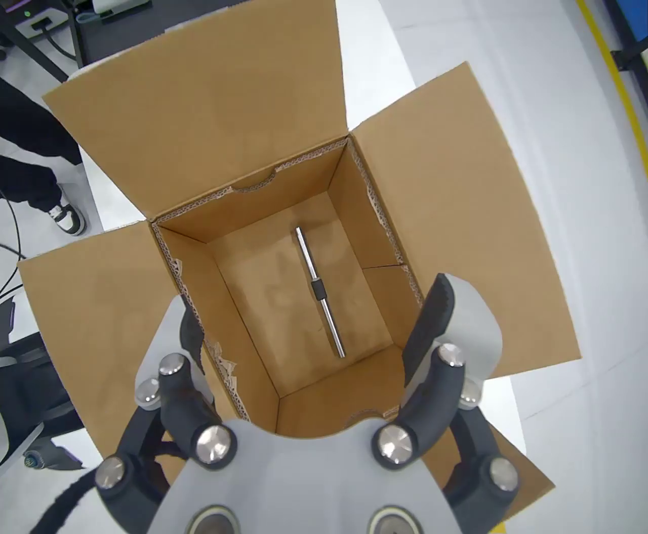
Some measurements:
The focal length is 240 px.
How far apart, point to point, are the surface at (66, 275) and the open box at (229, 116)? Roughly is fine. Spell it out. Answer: Twenty-one centimetres.
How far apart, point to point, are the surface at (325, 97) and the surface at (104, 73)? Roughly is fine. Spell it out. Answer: Seventeen centimetres.
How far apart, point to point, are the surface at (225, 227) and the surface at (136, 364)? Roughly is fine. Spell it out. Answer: Twenty centimetres.
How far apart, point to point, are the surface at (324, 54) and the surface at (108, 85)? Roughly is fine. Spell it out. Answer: Seventeen centimetres.
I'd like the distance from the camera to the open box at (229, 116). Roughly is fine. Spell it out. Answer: Twenty centimetres.
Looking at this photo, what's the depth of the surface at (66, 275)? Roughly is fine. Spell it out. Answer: Twenty-two centimetres.
